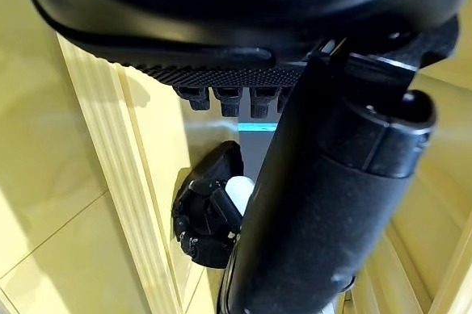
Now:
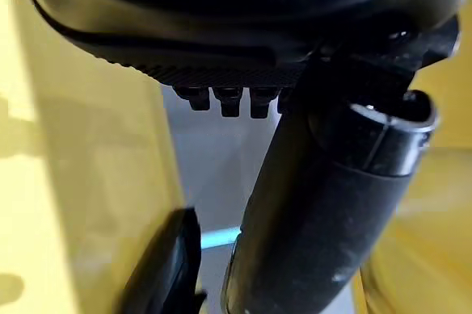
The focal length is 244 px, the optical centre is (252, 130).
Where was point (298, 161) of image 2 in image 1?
on the gripper
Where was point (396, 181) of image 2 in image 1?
on the gripper
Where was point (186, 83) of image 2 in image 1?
on the gripper
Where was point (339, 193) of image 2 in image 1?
on the gripper
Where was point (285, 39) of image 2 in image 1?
on the gripper
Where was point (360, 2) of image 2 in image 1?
on the gripper
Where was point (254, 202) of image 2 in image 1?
on the gripper
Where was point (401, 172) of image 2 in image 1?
on the gripper
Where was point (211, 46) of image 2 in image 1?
on the gripper
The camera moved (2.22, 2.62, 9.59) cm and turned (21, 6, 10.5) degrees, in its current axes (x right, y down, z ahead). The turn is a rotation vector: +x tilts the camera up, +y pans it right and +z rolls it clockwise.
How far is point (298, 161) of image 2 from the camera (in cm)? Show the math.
Match in image 1: it moves with the camera, so can't triangulate
Depth by eye: about 6.4 cm
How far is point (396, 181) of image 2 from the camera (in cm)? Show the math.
Match in image 1: it moves with the camera, so can't triangulate
Depth by eye: about 5.9 cm
